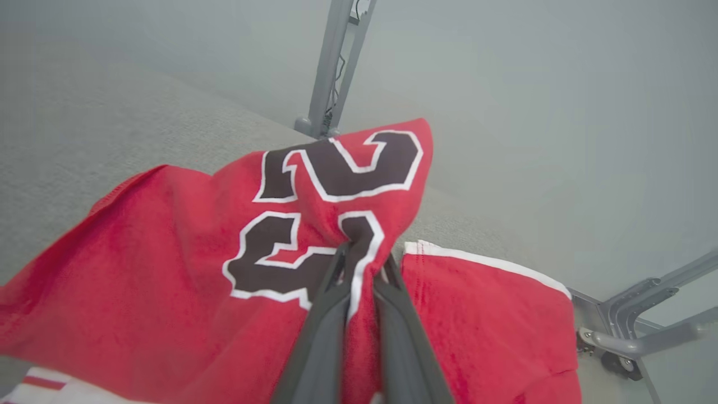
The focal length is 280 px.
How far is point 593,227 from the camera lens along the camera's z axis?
62.7 centimetres

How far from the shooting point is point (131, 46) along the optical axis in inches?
21.59

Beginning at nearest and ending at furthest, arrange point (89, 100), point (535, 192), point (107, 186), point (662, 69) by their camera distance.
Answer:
point (107, 186) < point (89, 100) < point (662, 69) < point (535, 192)

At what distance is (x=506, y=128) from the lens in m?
0.536

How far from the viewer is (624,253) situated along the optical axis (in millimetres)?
654

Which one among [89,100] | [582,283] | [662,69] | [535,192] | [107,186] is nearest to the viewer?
[107,186]

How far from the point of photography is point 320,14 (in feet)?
1.576

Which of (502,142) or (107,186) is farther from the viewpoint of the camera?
(502,142)

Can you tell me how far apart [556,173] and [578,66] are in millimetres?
205

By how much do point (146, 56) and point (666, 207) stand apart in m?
1.143

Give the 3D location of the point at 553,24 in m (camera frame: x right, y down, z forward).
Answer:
(0.308, -0.315, 0.421)

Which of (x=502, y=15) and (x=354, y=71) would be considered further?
(x=354, y=71)

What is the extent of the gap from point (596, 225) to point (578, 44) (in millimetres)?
403

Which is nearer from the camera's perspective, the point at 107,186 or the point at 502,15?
the point at 107,186

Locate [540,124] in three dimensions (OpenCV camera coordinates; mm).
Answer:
(345, -189, 518)

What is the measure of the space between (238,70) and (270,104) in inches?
3.33

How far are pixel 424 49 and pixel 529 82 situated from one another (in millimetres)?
195

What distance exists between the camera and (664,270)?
656mm

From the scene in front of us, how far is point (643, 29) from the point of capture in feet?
1.296

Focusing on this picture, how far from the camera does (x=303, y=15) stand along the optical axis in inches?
18.99

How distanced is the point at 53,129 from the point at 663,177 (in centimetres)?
93.1

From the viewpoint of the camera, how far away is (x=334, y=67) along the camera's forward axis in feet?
1.758

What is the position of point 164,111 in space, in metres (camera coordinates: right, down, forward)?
(-0.228, -0.131, 0.318)
